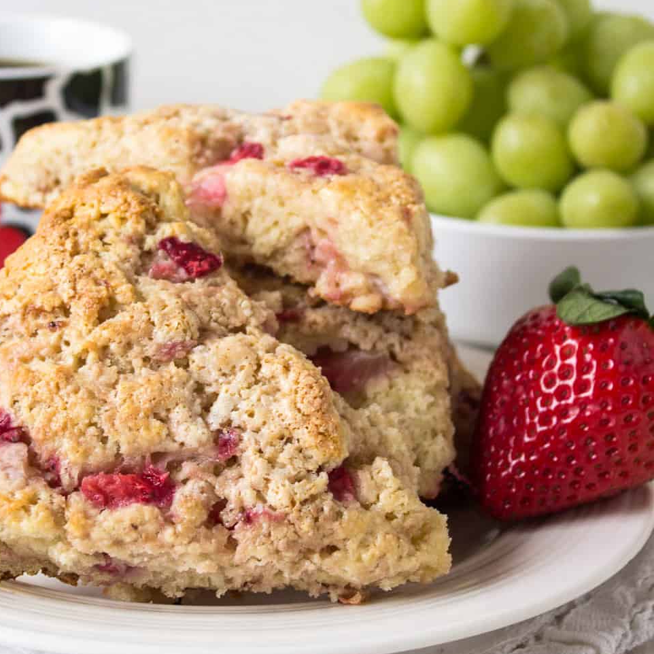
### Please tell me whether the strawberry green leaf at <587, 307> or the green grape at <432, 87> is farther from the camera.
the green grape

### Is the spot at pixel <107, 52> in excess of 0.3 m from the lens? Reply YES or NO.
YES

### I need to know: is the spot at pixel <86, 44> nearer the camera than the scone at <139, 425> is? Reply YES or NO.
NO

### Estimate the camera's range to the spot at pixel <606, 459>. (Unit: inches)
about 13.1 in

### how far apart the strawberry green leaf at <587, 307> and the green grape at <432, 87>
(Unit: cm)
about 12.3 cm

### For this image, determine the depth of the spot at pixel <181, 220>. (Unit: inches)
about 13.1 in

